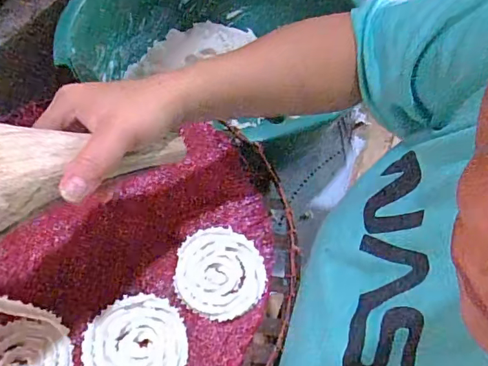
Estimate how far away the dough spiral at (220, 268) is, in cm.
41.6
